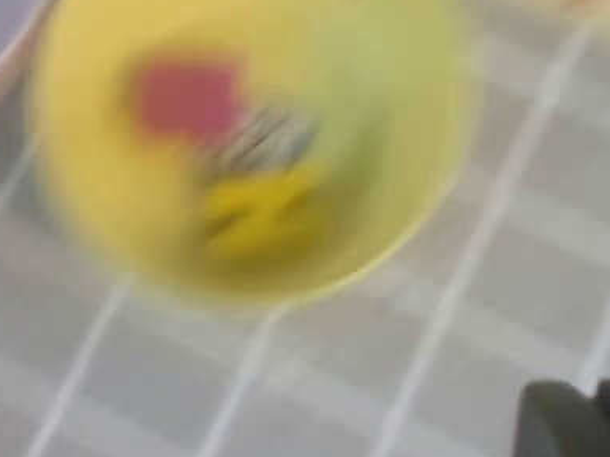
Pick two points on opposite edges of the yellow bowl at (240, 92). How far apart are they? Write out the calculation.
Physical size ≈ 12.4 cm
Endpoints: (50, 24), (456, 170)
Size in the image = sqrt((456 - 50)^2 + (170 - 24)^2) = 431 px
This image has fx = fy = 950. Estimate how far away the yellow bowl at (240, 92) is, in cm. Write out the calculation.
Distance from the camera = focal length * physical size / size in the image = 950 * 12.4 / 431 = 27.3 cm
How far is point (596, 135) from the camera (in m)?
0.316
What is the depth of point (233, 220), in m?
0.307
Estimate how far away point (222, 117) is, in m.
0.314
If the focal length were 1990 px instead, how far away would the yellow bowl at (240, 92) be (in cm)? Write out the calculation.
Distance from the camera = focal length * physical size / size in the image = 1990 * 12.4 / 431 = 57.3 cm
